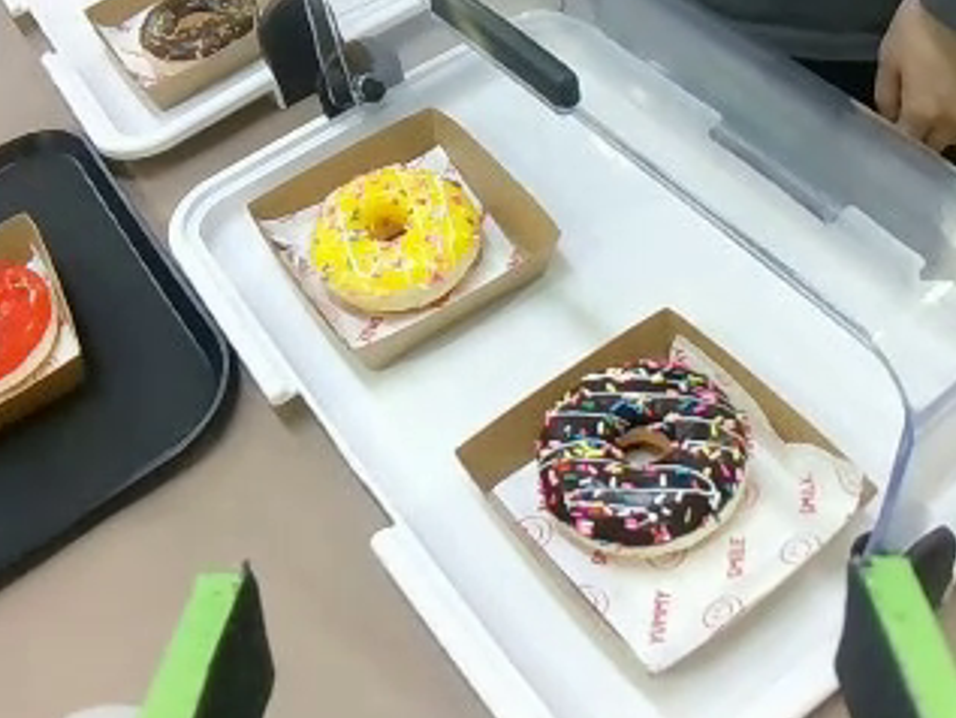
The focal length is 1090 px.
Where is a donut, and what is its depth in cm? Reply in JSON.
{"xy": [640, 454], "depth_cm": 46.1}
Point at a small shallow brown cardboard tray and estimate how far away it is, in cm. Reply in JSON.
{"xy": [16, 242], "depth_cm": 65.3}
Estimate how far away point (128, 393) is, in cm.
58.0
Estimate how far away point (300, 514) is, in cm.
51.3
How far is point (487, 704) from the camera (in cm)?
40.9
